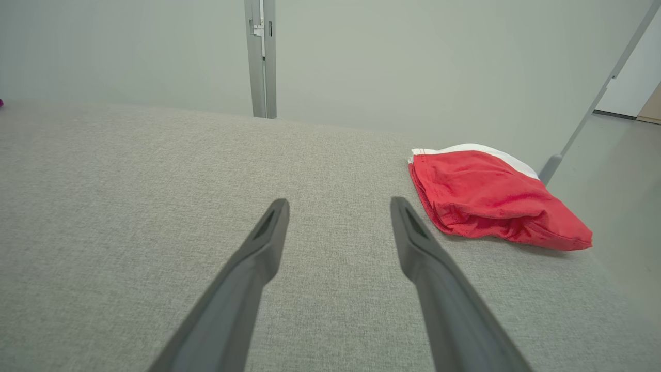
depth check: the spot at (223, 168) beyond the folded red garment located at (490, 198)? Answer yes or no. yes
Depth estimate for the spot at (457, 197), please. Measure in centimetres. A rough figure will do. From the viewpoint of this photo, the spot at (457, 197) is 28 cm away.
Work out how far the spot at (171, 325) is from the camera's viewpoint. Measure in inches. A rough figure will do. In camera coordinates, the spot at (171, 325) has a depth of 7 in.
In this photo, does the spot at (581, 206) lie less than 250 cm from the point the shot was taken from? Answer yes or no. yes
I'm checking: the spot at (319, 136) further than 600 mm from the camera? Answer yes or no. no
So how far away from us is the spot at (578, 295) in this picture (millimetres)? In camera coordinates, the spot at (578, 295) has a depth of 226 mm.
